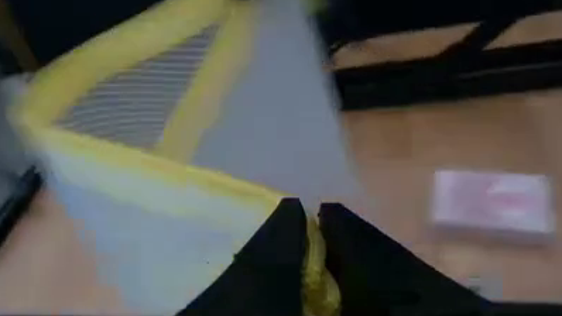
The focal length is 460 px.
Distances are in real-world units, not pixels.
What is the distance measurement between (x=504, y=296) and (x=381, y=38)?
0.429 m

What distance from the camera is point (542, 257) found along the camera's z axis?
0.384 metres

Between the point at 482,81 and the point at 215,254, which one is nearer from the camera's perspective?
the point at 215,254

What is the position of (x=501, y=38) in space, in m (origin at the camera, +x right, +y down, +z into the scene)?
(0.291, -0.158, 0.611)

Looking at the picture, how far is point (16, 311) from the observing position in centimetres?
44.2

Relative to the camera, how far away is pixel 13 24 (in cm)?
137.5

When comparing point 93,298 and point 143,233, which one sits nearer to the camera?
point 143,233

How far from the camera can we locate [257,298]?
6.1 cm

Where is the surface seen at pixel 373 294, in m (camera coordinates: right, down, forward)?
(0.012, 0.018, 0.063)

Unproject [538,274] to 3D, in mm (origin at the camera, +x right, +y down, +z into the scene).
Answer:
(203, 92, 374)

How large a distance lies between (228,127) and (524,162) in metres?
0.377

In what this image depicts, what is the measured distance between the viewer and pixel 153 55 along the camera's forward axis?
0.600 ft

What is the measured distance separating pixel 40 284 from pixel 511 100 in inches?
21.89

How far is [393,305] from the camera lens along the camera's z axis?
59mm

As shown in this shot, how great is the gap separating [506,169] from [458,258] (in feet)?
0.400

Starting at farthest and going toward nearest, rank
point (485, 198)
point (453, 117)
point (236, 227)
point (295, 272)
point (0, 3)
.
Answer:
1. point (0, 3)
2. point (453, 117)
3. point (485, 198)
4. point (236, 227)
5. point (295, 272)

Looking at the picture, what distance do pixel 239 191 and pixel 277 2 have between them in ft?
0.371

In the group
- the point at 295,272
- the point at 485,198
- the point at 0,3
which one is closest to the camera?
the point at 295,272

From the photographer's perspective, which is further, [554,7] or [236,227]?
[554,7]

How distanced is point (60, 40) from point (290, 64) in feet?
4.618

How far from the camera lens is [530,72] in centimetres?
54.2

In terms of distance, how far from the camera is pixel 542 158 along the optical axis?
1.523 ft

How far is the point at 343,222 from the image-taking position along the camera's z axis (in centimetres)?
8.8
